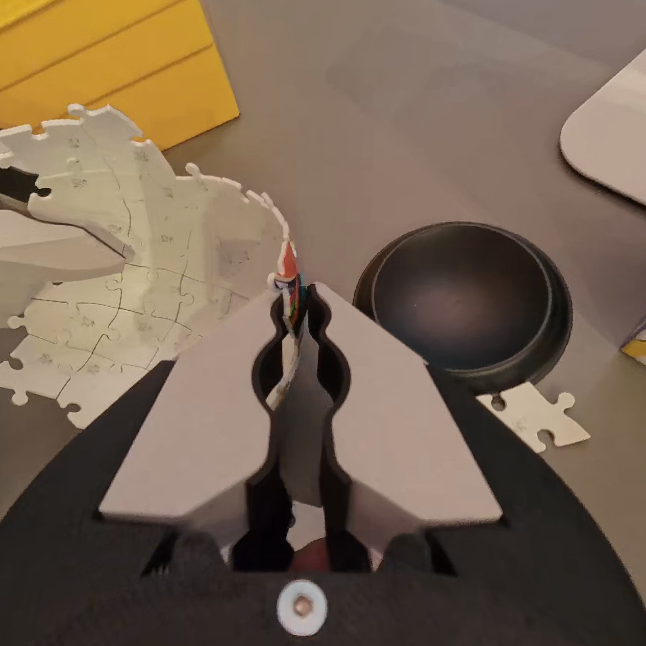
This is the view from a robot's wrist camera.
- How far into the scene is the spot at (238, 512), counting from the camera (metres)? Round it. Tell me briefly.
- The spot at (238, 512) is at a depth of 0.07 metres.
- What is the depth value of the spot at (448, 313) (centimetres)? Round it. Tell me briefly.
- Along the camera's viewing axis, the spot at (448, 313) is 18 centimetres out.
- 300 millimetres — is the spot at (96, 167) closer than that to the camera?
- yep
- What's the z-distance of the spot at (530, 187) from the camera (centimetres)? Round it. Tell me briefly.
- The spot at (530, 187) has a depth from the camera of 21 centimetres.
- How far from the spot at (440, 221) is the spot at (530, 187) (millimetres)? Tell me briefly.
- A string stretched from the spot at (530, 187) to the spot at (440, 221) would measure 45 millimetres.
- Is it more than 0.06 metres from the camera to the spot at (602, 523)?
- yep
